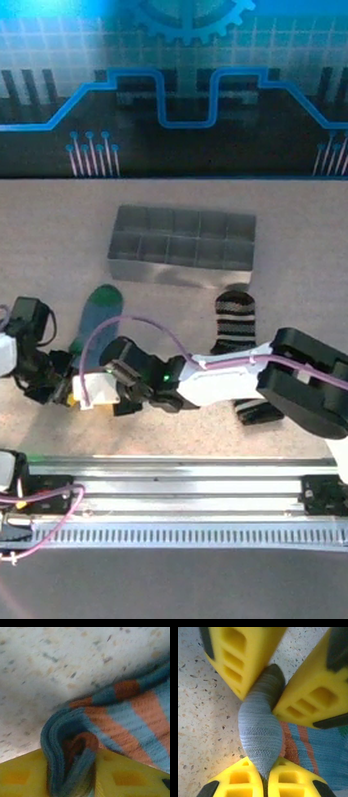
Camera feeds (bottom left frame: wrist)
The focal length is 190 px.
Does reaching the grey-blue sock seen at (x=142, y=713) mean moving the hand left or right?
right
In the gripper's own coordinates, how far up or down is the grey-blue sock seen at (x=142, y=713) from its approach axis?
Just 2.5 centimeters up.
